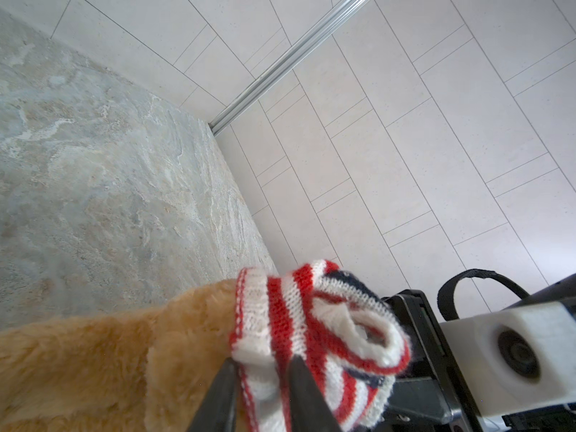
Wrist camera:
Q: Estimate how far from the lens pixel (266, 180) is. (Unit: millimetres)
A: I'd say 798 mm.
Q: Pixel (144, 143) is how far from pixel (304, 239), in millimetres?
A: Around 499 mm, point to point.
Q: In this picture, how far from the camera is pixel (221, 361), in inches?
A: 3.5 in from the camera.
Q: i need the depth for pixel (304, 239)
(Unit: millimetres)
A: 766 mm or so.
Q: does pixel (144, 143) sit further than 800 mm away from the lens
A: No.
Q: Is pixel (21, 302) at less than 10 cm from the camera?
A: No.
